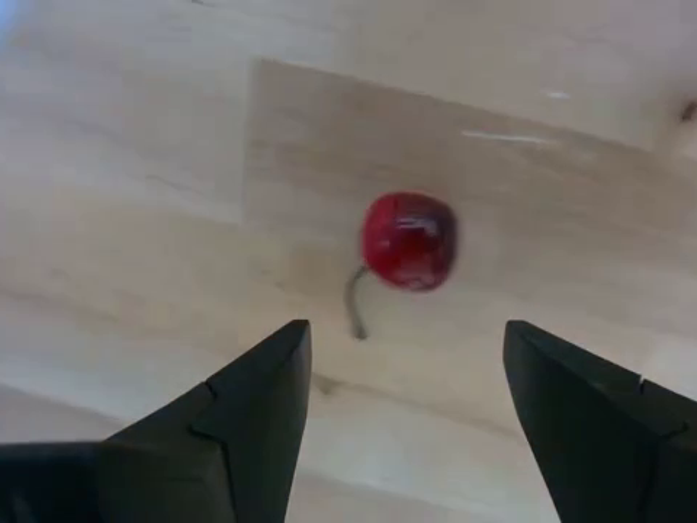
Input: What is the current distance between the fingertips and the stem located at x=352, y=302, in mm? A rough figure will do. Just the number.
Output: 28
